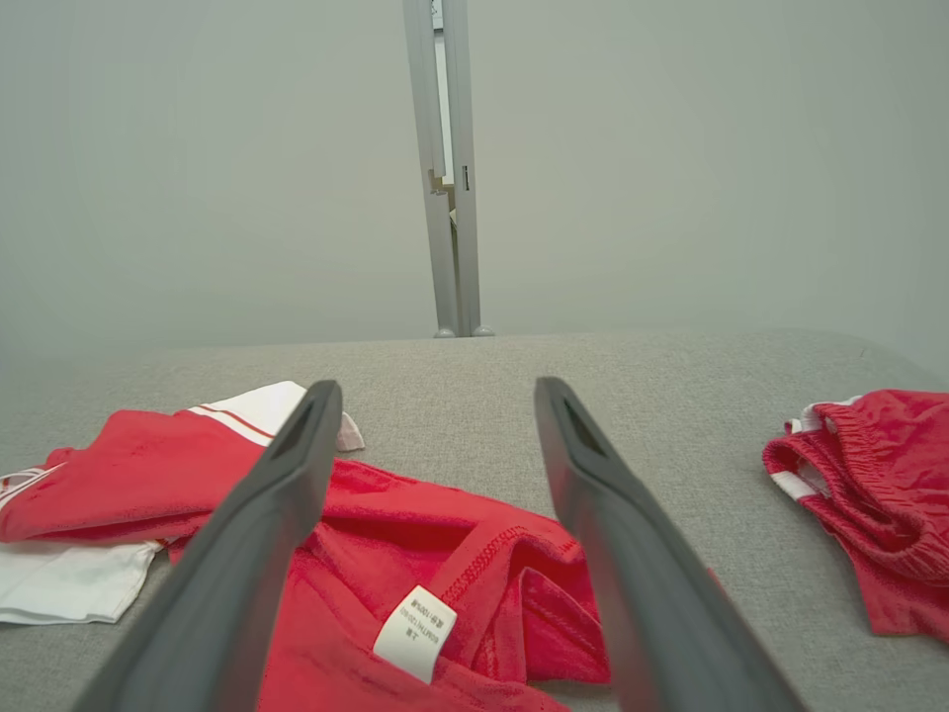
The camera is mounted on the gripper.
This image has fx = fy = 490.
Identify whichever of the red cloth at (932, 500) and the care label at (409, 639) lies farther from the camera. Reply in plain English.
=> Of the red cloth at (932, 500) and the care label at (409, 639), the more remote from the camera is the red cloth.
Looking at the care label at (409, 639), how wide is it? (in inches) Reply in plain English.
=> The physical width of the care label at (409, 639) comes out to 0.9 inches.
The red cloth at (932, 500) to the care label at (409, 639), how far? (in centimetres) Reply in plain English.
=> The estimated distance from the care label at (409, 639) to the red cloth at (932, 500) is 26.3 centimetres.
